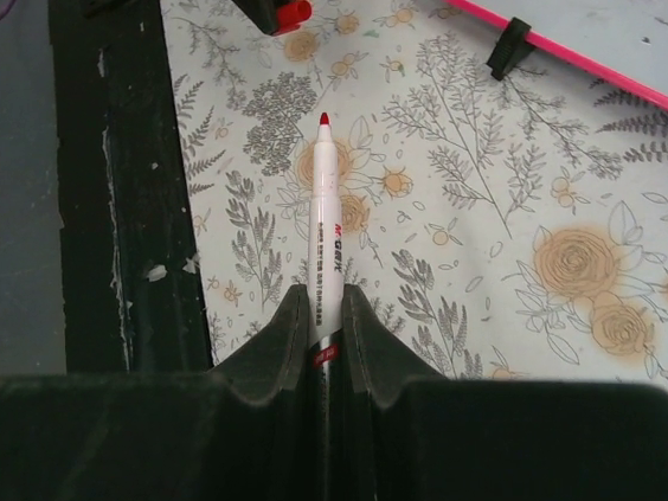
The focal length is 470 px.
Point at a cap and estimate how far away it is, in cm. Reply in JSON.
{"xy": [293, 13], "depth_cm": 25.2}
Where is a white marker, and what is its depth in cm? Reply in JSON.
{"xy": [322, 220], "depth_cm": 13.7}
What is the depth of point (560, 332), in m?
0.255
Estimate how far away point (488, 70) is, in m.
0.309
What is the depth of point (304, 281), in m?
0.308
